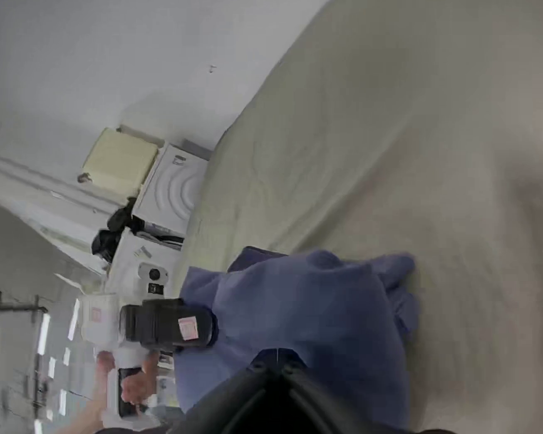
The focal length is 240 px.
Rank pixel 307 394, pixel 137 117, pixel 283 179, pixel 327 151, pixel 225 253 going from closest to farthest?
pixel 307 394
pixel 327 151
pixel 283 179
pixel 225 253
pixel 137 117

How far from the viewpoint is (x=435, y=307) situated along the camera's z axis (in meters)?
0.106

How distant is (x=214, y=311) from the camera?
196mm

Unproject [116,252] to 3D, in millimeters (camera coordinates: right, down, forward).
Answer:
(-815, 162, 1062)

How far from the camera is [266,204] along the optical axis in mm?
351

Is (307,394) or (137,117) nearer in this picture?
(307,394)

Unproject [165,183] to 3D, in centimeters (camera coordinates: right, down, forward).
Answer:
(-63.8, -21.7, 134.0)

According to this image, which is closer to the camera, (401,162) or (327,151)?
(401,162)

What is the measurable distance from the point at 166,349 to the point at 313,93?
44.7 cm

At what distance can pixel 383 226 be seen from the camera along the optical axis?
0.156 m

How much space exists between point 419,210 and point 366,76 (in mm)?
219

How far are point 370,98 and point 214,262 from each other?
15.79 inches

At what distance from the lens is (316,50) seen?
547 mm

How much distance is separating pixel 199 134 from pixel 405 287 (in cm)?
160.4

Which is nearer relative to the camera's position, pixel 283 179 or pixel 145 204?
pixel 283 179

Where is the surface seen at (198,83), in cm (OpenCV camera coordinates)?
(-40.0, -74.7, 115.5)

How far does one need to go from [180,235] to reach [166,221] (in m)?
0.115

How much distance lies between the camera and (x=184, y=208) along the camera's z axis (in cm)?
135.5

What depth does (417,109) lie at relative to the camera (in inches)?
6.55

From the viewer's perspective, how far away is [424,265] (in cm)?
12.1

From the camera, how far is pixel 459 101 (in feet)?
0.423

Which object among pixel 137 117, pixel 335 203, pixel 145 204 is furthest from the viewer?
pixel 137 117

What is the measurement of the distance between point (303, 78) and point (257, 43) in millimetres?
628
